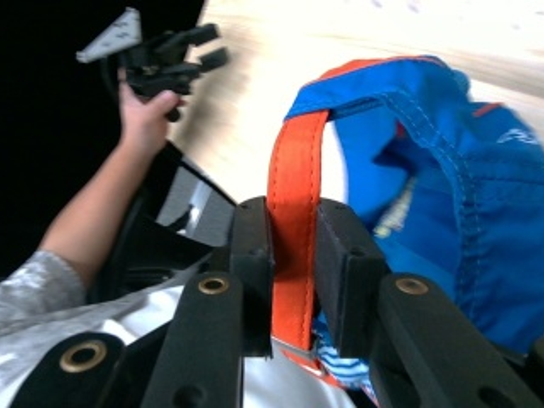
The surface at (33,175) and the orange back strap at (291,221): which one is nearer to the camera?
orange back strap at (291,221)
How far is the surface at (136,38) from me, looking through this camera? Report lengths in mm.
436
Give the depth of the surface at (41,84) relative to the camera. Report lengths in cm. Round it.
107
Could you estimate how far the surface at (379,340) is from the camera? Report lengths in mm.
74
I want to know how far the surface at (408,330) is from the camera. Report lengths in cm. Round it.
6
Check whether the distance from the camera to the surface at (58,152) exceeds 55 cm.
yes
